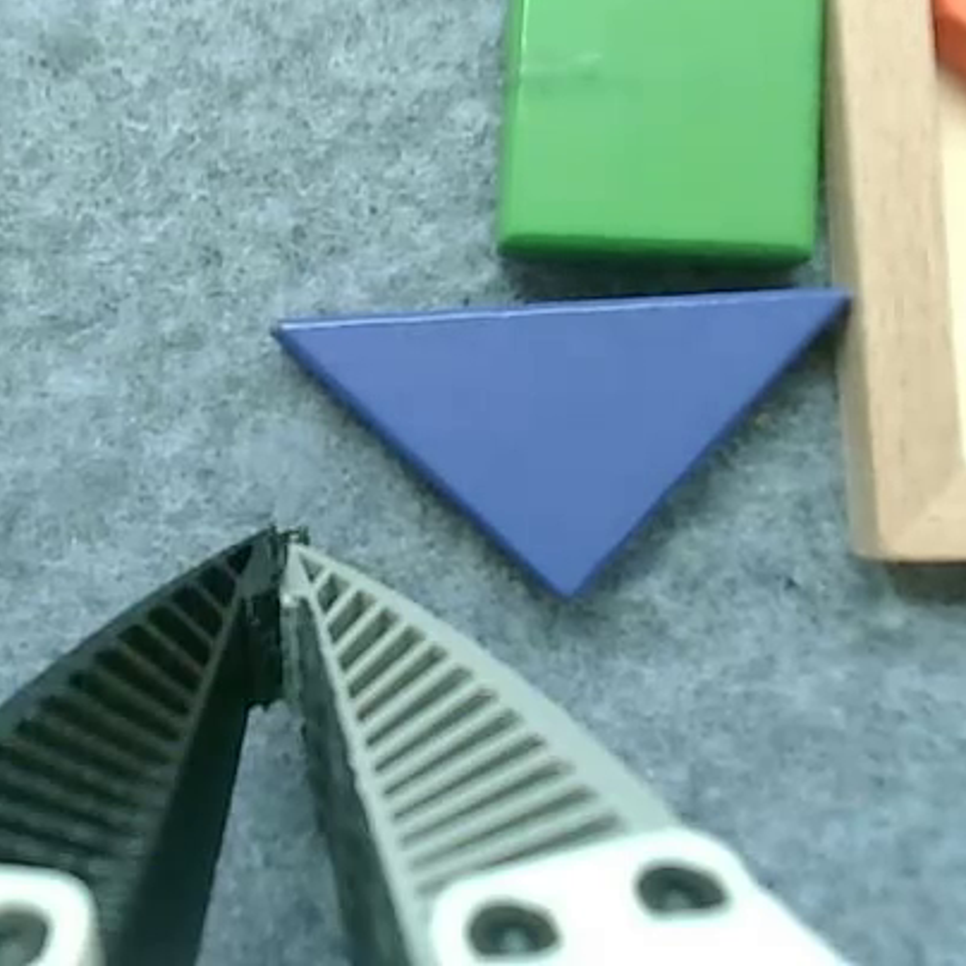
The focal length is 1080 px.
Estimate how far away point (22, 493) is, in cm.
13.0
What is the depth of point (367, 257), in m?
0.129
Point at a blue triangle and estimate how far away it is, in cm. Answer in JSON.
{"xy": [553, 417], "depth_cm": 11.7}
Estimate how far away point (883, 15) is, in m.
0.116
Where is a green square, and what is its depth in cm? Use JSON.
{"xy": [663, 70], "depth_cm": 11.8}
